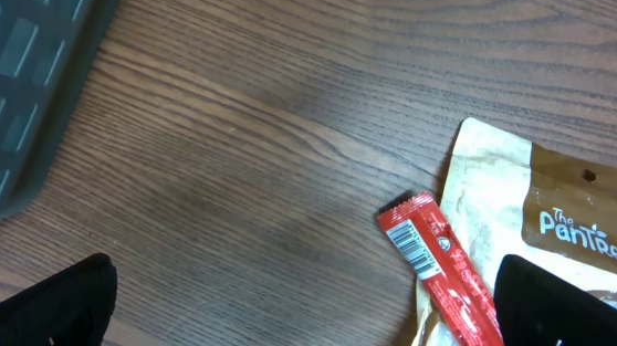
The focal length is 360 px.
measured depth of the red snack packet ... 8.1 inches
